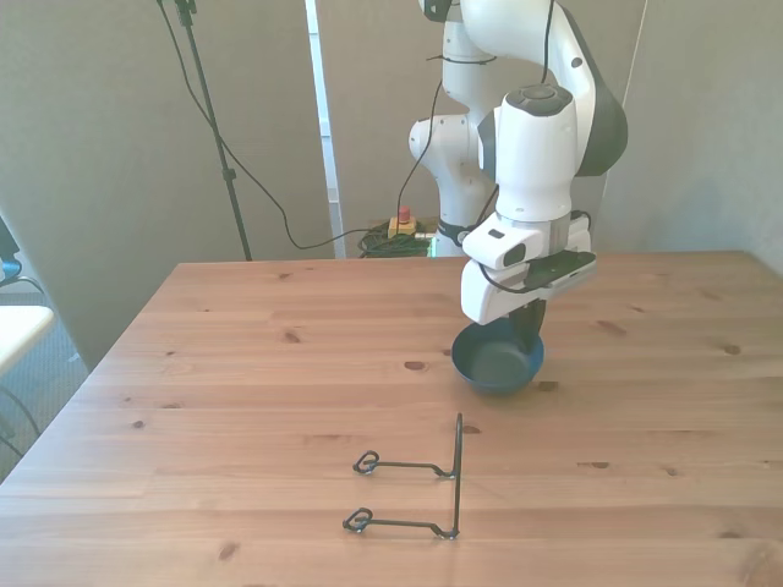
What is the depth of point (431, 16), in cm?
82.4
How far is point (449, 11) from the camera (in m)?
0.81
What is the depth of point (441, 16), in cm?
81.9
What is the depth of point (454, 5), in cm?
79.9
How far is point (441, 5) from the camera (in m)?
0.79
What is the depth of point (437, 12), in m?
0.81
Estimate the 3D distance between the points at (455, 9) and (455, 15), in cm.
1.3
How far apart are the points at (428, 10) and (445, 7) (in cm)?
3.0
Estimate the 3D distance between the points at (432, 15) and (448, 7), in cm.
3.0
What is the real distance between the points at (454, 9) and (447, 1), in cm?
1.9
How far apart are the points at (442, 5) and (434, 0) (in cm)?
1.4
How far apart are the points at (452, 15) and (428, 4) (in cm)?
4.5
